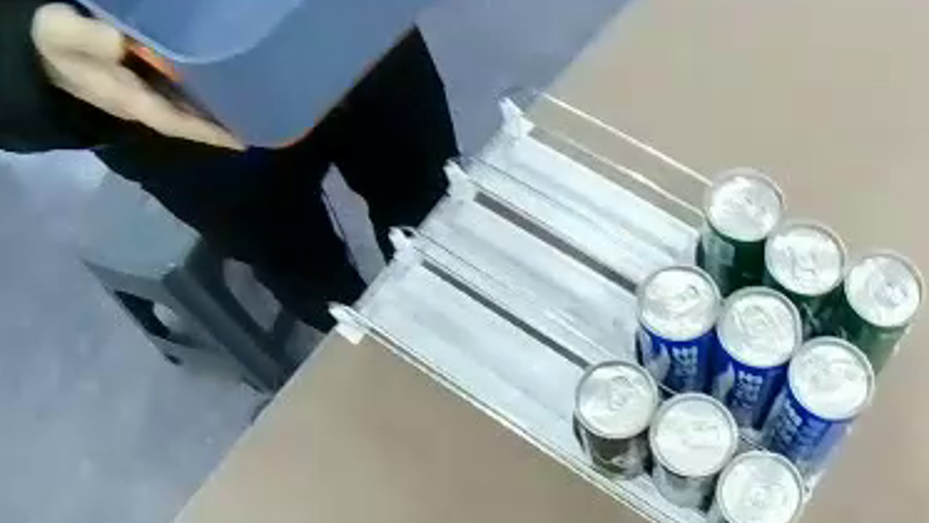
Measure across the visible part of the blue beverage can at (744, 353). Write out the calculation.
Actual size ≈ 4.3 cm
Endpoints: (717, 342), (785, 369)
Size in pixels = sqrt((785 - 717)^2 + (369 - 342)^2) = 73 px
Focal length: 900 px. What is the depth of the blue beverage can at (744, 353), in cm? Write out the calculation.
Depth = focal length * actual size / size in pixels = 900 * 4.3 / 73 = 53.0 cm
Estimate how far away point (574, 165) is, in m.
0.739
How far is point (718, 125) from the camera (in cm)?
74.2
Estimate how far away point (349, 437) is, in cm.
68.8
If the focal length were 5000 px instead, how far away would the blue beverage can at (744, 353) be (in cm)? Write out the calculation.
Depth = focal length * actual size / size in pixels = 5000 * 4.3 / 73 = 294.5 cm
